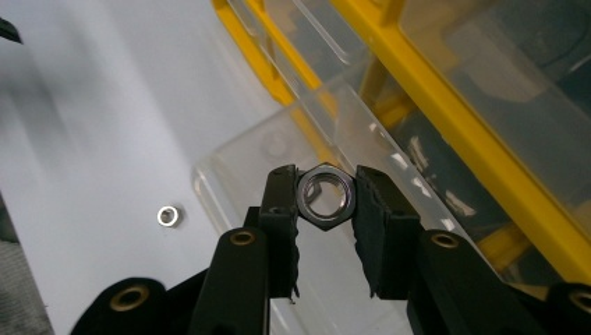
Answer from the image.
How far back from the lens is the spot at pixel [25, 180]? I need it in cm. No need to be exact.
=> 34 centimeters
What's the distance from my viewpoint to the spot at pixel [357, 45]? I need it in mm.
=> 135 millimeters
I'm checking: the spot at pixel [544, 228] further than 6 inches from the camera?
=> no
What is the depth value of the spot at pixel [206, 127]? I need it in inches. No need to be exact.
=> 14 inches
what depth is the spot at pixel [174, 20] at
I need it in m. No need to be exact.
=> 0.40 meters
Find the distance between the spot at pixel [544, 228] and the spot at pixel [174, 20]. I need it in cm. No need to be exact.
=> 44 centimeters
